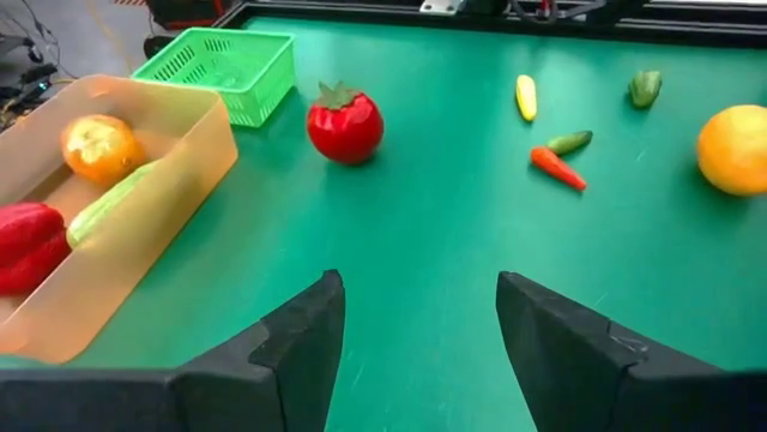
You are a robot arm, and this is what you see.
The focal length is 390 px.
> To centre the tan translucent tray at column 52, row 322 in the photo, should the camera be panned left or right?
left
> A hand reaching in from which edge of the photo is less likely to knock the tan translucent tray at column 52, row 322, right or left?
right
